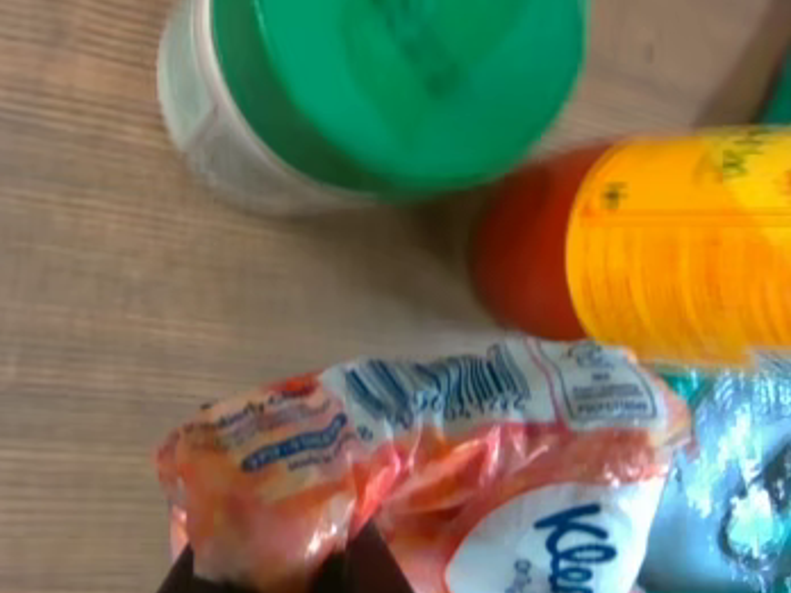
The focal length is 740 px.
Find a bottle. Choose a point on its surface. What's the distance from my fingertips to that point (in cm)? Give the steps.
Where the fingertips would meet: at (281, 553), depth ≈ 9.5 cm
Bottle: at (789, 246), depth ≈ 13.8 cm
Forward = object depth - fingertip depth = 13.8 - 9.5 = 4.3 cm
Right of the fingertips ≈ 9.6 cm
Down from the fingertips ≈ -4.2 cm
Straight-line distance = sqrt(forward^2 + right^2 + down^2) = sqrt(4.3^2 + 9.6^2 + (-4.2)^2) = 11.3 cm
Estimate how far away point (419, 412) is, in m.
0.092
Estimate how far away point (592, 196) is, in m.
0.174
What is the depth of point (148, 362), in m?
0.198
